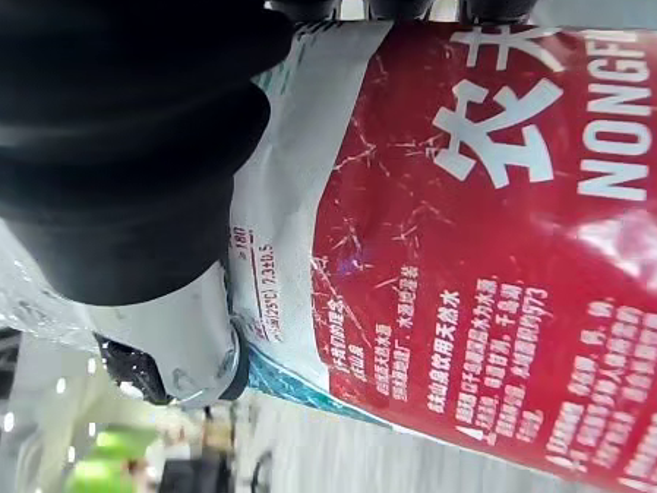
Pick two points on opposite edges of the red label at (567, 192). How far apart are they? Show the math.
Physical size ≈ 6.7 cm
Edge pixels: (554, 471), (575, 33)
Size in pixels = sqrt((575 - 554)^2 + (471 - 33)^2) = 439 px
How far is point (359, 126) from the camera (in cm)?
6.7
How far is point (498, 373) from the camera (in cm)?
6.3
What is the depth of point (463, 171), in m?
0.061
